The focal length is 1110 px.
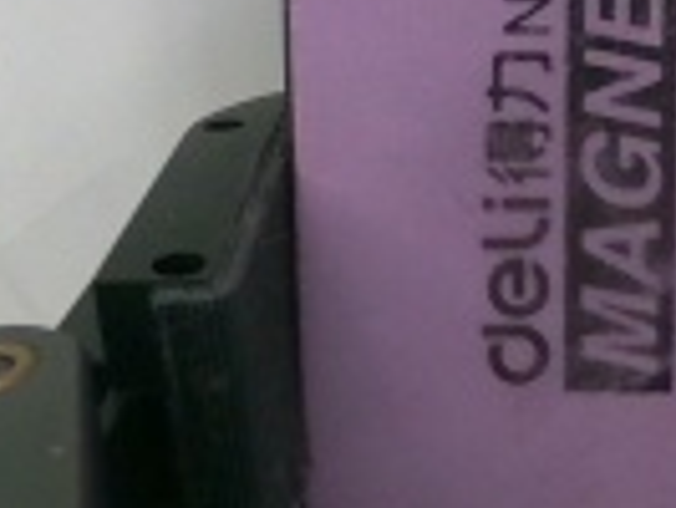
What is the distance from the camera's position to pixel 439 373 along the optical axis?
0.328 ft

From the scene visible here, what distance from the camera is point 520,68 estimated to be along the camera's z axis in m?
0.097

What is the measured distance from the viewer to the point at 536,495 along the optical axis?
3.90 inches

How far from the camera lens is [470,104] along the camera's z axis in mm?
98

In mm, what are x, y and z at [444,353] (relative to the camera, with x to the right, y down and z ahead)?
(10, 9, 100)

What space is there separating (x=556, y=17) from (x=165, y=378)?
0.045 meters

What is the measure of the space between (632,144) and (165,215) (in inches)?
1.59

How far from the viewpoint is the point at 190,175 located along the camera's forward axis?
99 millimetres

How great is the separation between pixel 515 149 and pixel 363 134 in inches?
0.54

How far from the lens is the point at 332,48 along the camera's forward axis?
3.91 inches

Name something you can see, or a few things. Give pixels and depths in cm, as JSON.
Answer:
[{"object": "purple magnetic whiteboard eraser", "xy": [617, 185], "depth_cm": 9.6}]

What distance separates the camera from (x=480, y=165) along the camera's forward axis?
98mm

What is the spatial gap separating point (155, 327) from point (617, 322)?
41 mm

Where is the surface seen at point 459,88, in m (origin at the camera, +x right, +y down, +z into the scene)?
(0.011, -0.015, 0.098)

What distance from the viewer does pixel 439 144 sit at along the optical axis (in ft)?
0.323
